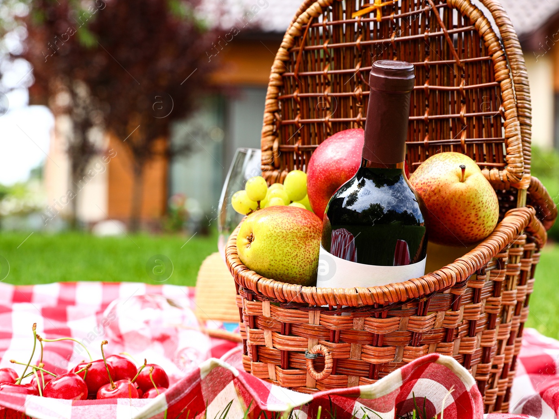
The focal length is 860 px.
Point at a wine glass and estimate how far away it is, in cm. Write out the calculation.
Location: (233, 185)
Edge pixels: (218, 252), (249, 148)
Apparent size = √((249 - 218)² + (252 - 148)²) = 109 px
Actual size ≈ 10.2 cm
Distance from the camera = focal length × actual size / apparent size = 860 × 10.2 / 109 = 80.5 cm
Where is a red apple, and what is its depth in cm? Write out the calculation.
Location: (333, 166)
Edge pixels: (312, 210), (355, 128)
Apparent size = √((355 - 312)² + (210 - 128)²) = 93 px
Actual size ≈ 7.5 cm
Distance from the camera = focal length × actual size / apparent size = 860 × 7.5 / 93 = 69.4 cm
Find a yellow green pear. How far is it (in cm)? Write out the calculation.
Location: (456, 199)
Edge pixels: (434, 155), (476, 241)
Apparent size = √((476 - 434)² + (241 - 155)²) = 96 px
Actual size ≈ 7.4 cm
Distance from the camera = focal length × actual size / apparent size = 860 × 7.4 / 96 = 66.3 cm
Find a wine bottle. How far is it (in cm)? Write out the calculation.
Location: (377, 197)
Edge pixels: (364, 286), (397, 62)
Apparent size = √((397 - 364)² + (286 - 62)²) = 226 px
Actual size ≈ 16.2 cm
Distance from the camera = focal length × actual size / apparent size = 860 × 16.2 / 226 = 61.6 cm
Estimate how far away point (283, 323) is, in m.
0.640
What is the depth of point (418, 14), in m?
0.746
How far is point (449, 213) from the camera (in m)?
0.661
